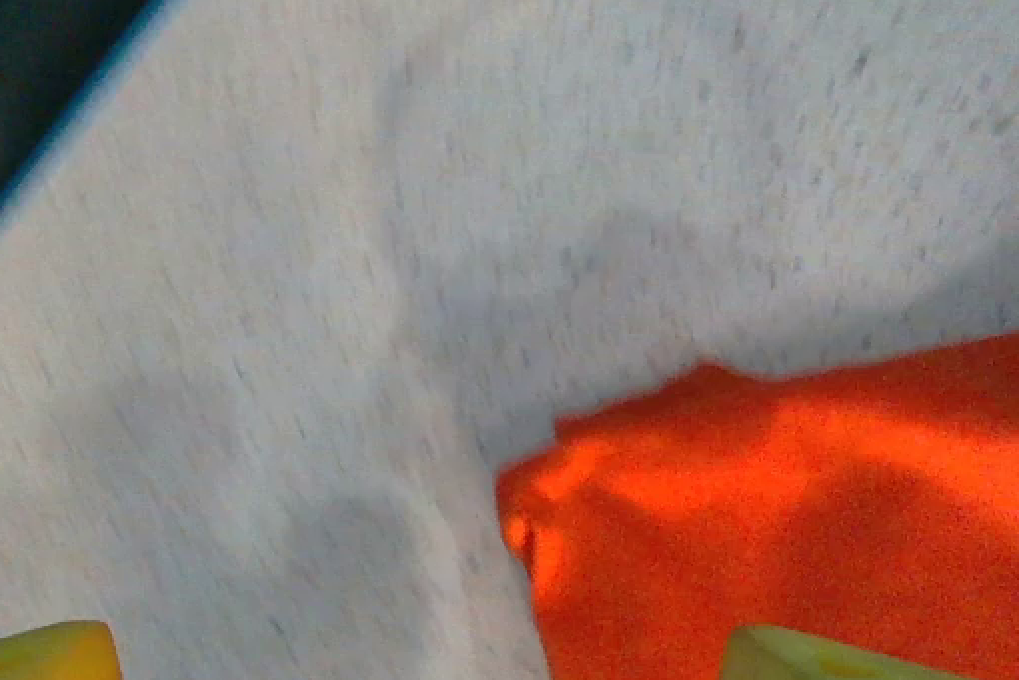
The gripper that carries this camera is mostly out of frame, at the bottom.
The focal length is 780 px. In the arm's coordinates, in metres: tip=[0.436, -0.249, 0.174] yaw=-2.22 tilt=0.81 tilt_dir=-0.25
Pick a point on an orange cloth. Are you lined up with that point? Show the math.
Orange cloth: at (858, 507)
Going straight down, the gripper lands at: (597, 624)
Error right in the image ≈ 0.064 m
Error up in the image ≈ 0.028 m
Image right, in the arm's axes = (cos(yaw), sin(yaw)) = (cos(-2.22), sin(-2.22)) = (-0.605, -0.797)
Image up, in the arm's axes = (-sin(yaw), cos(yaw)) = (0.797, -0.605)
Move = error right · image right + error up · image up = 0.064 · (-0.605, -0.797) + 0.028 · (0.797, -0.605) = (-0.016, -0.068) m
New position = tip + move = (0.436, -0.249) + (-0.016, -0.068) = (0.420, -0.317) m
Distance to move = √((-0.016)² + (-0.068)²) = 0.070 m
Lined up (within 0.02 m)? 0.070 ≥ 0.02, so no
